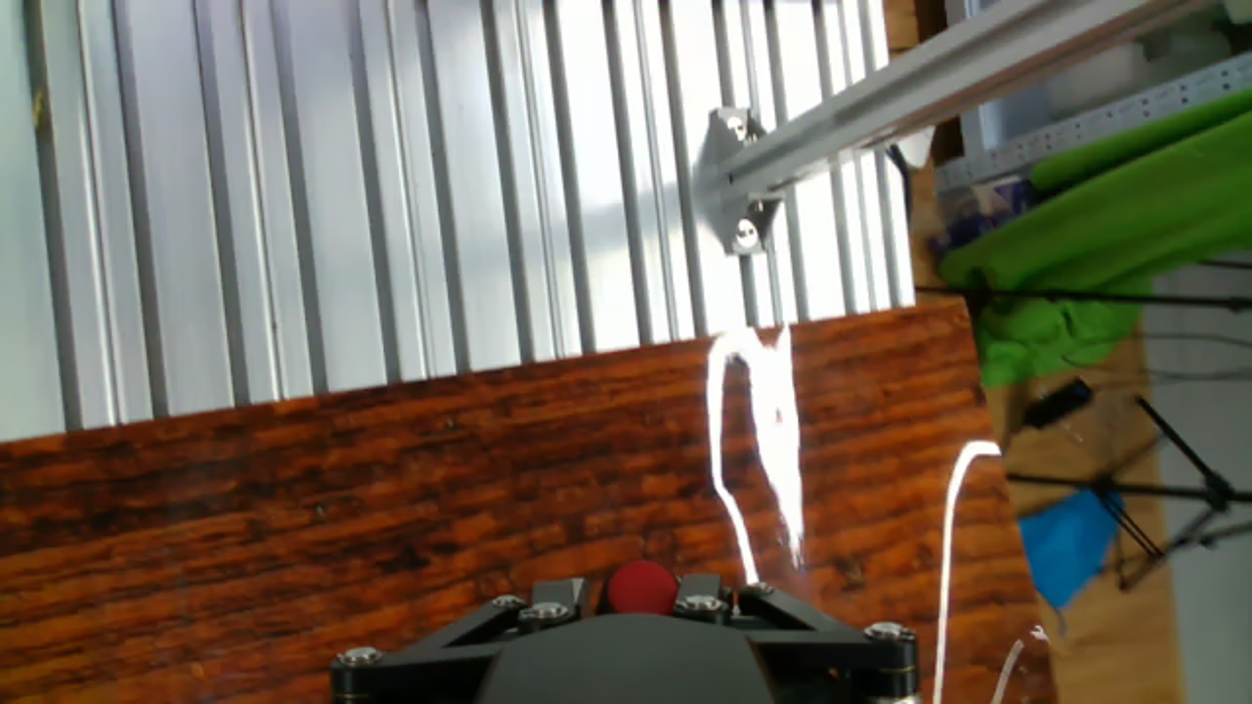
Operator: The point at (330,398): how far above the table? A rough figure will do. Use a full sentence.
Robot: Relative to the table, the height of the point at (330,398) is 0.00 metres.
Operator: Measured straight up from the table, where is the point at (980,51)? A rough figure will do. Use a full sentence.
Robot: Measured up from the table, the point at (980,51) is at 0.24 metres.
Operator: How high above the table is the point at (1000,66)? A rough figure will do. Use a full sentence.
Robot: The point at (1000,66) is 0.25 metres above the table.
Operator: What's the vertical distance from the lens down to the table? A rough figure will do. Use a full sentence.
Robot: The camera is 0.53 metres above the table.
